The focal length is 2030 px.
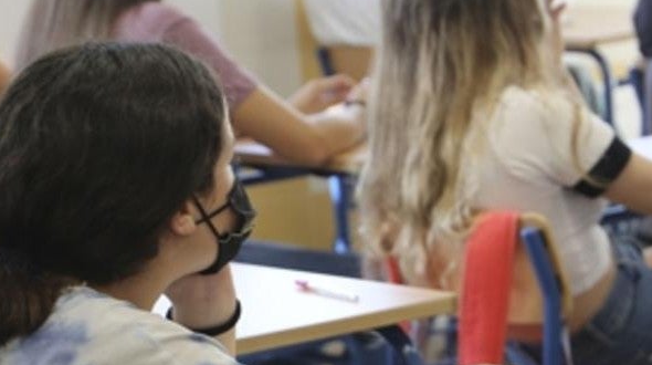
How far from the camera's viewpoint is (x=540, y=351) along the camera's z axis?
136 inches

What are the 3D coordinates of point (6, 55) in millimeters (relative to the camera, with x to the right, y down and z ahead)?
(-885, -351, 5576)

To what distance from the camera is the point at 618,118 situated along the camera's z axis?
24.1ft

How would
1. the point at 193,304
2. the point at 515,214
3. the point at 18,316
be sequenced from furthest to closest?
1. the point at 515,214
2. the point at 193,304
3. the point at 18,316

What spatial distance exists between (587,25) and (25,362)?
486cm

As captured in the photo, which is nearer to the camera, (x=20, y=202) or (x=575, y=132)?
(x=20, y=202)

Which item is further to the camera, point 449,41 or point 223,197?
point 449,41

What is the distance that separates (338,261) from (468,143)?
1.51 ft

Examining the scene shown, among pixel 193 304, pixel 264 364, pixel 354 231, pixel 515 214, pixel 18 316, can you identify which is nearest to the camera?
pixel 18 316

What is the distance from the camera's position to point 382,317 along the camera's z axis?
296 cm

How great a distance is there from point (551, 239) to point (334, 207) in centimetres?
261

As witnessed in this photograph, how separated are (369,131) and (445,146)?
202 millimetres

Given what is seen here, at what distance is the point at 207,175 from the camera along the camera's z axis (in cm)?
183

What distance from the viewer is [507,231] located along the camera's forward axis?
10.4ft

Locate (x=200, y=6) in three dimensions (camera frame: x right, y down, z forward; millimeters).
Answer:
(-373, -525, 6034)

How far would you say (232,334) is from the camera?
7.17 feet

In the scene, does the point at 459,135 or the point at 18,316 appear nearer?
the point at 18,316

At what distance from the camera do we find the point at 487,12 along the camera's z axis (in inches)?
135

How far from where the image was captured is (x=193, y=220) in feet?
6.04

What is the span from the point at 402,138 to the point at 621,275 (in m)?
0.45

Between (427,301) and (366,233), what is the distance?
51cm

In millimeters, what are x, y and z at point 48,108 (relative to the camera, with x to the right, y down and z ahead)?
(-242, -64, 1759)

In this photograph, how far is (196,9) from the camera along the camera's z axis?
6017 millimetres
